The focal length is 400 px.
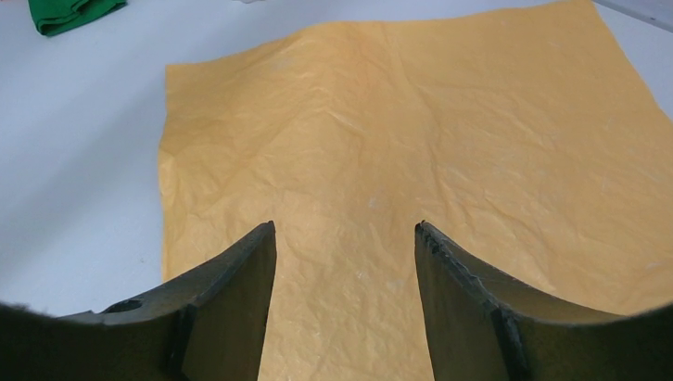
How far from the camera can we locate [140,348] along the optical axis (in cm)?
5.4

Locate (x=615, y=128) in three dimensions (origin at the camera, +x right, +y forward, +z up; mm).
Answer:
(287, 399, 64)

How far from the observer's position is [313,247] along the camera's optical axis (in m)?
0.363

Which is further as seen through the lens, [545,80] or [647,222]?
[545,80]

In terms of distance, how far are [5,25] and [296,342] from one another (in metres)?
0.553

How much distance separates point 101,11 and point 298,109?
315mm

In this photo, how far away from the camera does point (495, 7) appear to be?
1.593 feet

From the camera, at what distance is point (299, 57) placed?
0.445 meters

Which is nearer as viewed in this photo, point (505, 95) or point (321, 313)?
point (321, 313)

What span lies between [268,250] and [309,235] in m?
0.234

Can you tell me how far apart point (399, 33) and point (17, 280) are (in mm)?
463

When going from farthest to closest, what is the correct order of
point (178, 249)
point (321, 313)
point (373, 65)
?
point (373, 65) → point (178, 249) → point (321, 313)

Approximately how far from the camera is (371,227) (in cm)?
36.8

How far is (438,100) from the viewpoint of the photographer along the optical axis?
0.427 m

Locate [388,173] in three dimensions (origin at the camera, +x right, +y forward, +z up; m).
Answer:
(0.051, 0.390, 0.016)

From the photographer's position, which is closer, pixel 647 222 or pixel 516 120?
pixel 647 222

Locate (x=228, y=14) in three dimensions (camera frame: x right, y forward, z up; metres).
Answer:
(-0.137, 0.507, 0.223)

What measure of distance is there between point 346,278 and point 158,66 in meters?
0.338

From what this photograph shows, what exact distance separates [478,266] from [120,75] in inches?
19.54

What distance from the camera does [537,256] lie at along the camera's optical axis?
34.1cm

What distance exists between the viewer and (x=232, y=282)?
94 millimetres

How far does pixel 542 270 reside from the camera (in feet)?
1.096

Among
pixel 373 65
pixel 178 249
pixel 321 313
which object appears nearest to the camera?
pixel 321 313
